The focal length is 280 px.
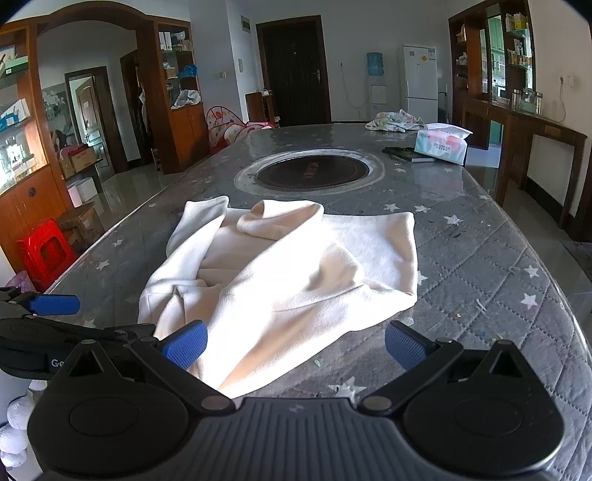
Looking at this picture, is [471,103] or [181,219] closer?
[181,219]

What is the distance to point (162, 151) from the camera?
3050 mm

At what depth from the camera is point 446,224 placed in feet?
1.069

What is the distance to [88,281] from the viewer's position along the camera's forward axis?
31.1cm

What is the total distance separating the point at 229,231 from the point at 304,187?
0.185 metres

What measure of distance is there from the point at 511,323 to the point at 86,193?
14.160ft

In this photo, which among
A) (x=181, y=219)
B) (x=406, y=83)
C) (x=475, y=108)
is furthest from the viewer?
(x=406, y=83)

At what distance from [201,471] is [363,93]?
4.537 metres

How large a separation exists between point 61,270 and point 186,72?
121.87 inches

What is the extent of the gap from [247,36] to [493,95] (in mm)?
3695

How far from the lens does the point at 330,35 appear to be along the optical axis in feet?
10.469

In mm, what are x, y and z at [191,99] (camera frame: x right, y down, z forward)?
(-1420, -2120, 3103)

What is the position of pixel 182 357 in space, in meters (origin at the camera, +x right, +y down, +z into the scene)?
(-0.047, 0.042, 0.101)

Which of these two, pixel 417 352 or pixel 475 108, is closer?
pixel 417 352

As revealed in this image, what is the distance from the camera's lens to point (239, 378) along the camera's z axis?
0.173 m

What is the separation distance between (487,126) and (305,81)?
2.842 metres

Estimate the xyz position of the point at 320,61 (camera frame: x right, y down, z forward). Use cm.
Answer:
(38.2, -303.2, 352.1)

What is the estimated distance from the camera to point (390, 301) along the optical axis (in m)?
0.198

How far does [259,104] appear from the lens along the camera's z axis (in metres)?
3.579

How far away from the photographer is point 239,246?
318mm

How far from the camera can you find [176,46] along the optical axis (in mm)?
2598

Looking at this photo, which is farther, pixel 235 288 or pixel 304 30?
pixel 304 30

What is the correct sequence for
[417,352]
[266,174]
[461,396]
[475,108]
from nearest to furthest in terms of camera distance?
1. [461,396]
2. [417,352]
3. [266,174]
4. [475,108]
